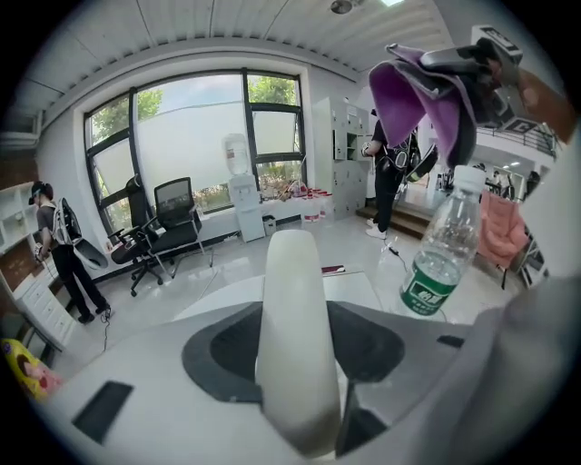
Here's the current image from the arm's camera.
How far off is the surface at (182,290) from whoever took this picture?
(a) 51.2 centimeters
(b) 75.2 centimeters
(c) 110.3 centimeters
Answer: c
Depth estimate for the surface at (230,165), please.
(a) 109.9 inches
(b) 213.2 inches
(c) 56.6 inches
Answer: c
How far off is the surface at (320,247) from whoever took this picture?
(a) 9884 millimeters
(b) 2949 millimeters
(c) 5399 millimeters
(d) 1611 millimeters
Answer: d
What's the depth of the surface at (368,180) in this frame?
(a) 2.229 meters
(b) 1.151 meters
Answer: a
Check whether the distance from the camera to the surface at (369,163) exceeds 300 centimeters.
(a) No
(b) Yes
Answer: a
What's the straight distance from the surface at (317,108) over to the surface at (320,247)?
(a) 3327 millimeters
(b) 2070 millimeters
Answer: b
